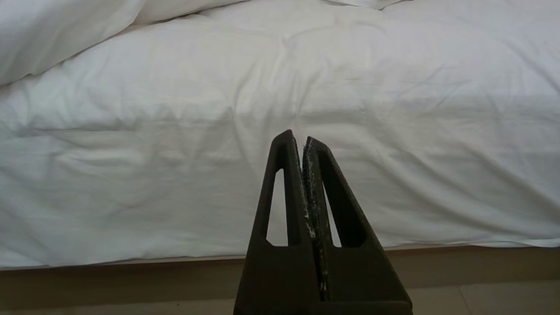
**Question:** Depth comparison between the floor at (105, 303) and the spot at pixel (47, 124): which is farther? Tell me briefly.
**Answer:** Looks like the floor at (105, 303).

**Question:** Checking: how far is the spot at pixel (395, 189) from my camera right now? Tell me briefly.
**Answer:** 40.1 centimeters from the camera.

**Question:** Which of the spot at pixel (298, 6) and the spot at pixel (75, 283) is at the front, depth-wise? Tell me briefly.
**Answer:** The spot at pixel (298, 6) sits closer.

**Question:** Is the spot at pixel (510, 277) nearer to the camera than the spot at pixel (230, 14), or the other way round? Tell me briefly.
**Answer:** The spot at pixel (230, 14) is the nearer one.

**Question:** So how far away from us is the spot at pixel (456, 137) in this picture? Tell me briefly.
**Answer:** I'd say 36.6 centimeters.

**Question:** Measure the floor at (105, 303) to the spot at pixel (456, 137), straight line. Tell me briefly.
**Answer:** Roughly 75.4 centimeters.

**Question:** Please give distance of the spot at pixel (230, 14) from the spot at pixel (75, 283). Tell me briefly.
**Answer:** Roughly 66.5 centimeters in a straight line.

